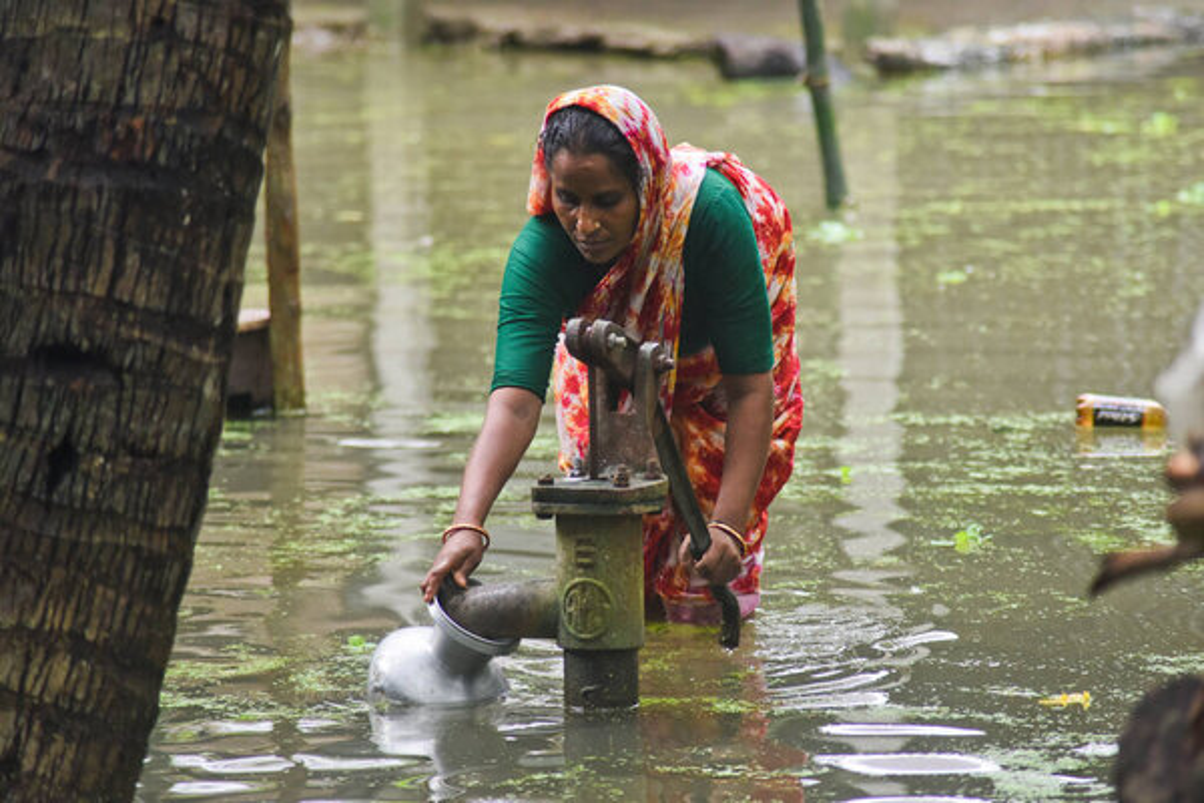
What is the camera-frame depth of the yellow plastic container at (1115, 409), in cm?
1169.2
